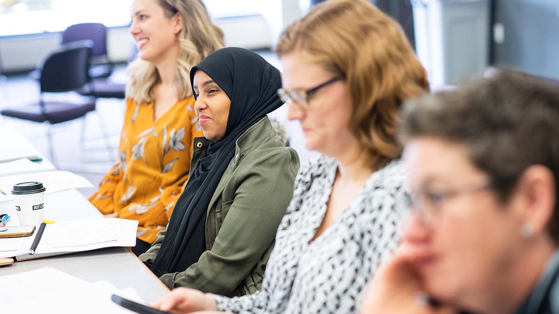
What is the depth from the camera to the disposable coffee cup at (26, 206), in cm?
304.0
